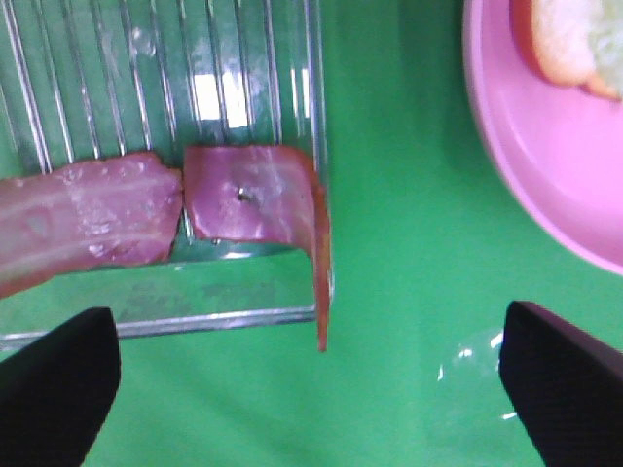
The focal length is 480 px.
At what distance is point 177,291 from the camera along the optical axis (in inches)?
7.91

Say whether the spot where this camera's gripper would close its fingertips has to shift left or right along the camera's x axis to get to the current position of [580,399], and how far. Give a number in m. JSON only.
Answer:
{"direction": "right", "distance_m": 0.051}

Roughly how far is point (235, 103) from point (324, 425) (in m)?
0.17

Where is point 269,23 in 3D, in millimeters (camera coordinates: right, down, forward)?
(-16, -75, 193)

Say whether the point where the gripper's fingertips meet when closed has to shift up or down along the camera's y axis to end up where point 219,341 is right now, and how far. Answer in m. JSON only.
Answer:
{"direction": "down", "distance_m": 0.031}

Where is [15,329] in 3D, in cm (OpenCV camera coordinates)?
(-10.9, 4.4, 18.0)

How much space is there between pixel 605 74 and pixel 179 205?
0.18 metres

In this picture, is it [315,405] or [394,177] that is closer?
[394,177]

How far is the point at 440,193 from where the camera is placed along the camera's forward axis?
21.9cm

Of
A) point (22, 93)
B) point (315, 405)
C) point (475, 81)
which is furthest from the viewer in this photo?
point (315, 405)

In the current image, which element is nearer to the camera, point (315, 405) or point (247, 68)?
point (247, 68)

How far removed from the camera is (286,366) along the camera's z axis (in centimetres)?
24.1

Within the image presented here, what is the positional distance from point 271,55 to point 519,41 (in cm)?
9.7

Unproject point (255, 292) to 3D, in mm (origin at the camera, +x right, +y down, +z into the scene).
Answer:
(-22, 33, 194)

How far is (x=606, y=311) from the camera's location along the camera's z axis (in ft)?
0.80

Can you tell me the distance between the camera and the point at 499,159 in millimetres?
178

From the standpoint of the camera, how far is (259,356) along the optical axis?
239mm

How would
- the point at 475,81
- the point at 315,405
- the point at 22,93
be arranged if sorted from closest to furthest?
the point at 475,81
the point at 22,93
the point at 315,405

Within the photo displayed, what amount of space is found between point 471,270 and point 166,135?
0.15 metres

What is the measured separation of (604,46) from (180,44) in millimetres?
161

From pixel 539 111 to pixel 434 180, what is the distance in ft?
0.17

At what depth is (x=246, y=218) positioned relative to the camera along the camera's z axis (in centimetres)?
20.8

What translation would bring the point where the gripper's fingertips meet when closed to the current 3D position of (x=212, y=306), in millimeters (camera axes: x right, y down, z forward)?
(-37, 5, 65)

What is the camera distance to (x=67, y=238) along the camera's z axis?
20.5 centimetres

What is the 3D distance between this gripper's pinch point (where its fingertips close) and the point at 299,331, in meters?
0.12

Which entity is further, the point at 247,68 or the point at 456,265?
the point at 456,265

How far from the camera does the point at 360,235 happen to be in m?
0.22
